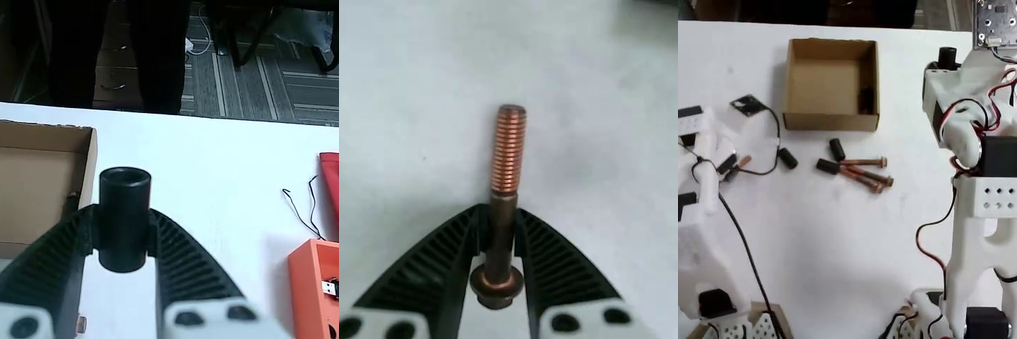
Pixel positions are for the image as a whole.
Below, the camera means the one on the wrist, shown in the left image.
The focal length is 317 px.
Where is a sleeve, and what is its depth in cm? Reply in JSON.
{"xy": [126, 191], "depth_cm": 12.9}
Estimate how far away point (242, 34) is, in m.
1.63
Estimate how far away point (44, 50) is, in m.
1.16
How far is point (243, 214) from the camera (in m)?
0.38
